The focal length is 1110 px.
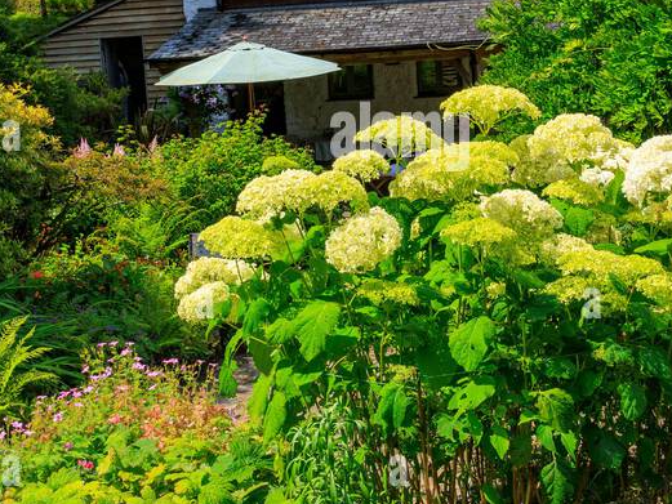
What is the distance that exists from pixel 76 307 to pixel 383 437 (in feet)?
16.2

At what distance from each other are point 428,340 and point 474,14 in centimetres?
1547

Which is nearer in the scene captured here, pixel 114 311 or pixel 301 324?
pixel 301 324

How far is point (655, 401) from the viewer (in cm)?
351

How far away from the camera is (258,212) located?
11.6 ft

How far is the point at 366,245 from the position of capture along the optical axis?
326cm

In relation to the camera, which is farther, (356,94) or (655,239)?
(356,94)

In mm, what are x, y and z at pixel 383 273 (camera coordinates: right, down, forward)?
(157, 70, 3593)

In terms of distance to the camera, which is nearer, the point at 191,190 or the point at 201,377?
the point at 201,377

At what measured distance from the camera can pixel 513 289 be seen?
10.9 feet

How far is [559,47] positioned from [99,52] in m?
15.5

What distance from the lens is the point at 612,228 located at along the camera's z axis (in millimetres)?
3965

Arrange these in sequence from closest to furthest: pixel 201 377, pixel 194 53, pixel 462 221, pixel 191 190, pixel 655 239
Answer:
pixel 462 221
pixel 655 239
pixel 201 377
pixel 191 190
pixel 194 53

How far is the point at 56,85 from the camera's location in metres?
15.9

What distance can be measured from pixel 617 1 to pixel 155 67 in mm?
13711

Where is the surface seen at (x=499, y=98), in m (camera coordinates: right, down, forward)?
(0.59, -0.55, 3.91)

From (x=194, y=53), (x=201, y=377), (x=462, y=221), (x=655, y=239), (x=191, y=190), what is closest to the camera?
(x=462, y=221)

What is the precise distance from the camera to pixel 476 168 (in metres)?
3.47

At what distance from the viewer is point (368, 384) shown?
3.44m

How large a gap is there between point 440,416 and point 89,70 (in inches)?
777

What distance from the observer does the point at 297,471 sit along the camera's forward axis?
376cm

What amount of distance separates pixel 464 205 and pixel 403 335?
1.67ft

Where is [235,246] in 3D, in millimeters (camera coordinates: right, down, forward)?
(-306, -18, 3431)
